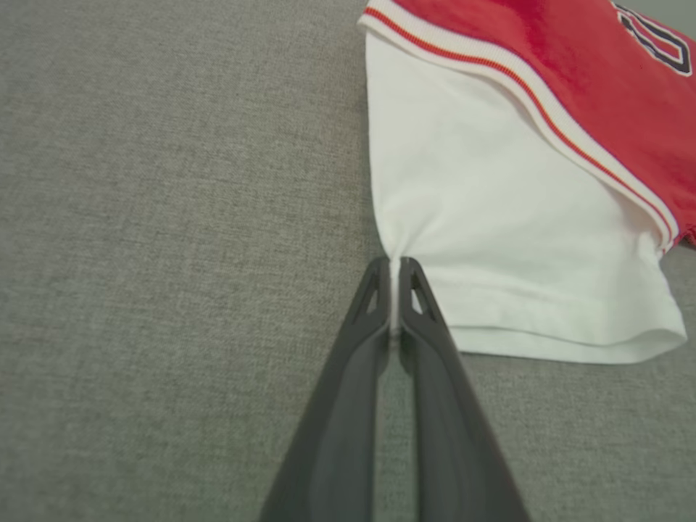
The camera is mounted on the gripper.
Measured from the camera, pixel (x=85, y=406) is 10.2 centimetres away.
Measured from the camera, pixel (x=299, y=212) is 13.2 centimetres away.
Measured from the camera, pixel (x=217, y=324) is 11.3 centimetres away.
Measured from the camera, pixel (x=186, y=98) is 15.1 centimetres away.
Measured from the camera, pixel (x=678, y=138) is 15.2 centimetres away.
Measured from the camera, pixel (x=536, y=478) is 10.5 centimetres away.
